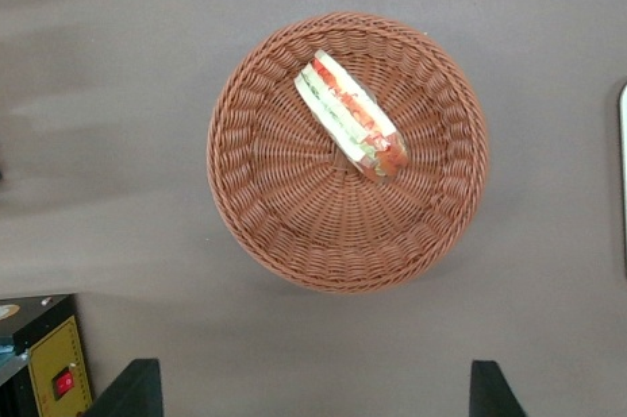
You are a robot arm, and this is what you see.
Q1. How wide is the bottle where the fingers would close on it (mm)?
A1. I don't see the bottle anywhere in the frame.

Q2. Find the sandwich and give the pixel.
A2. [352, 115]

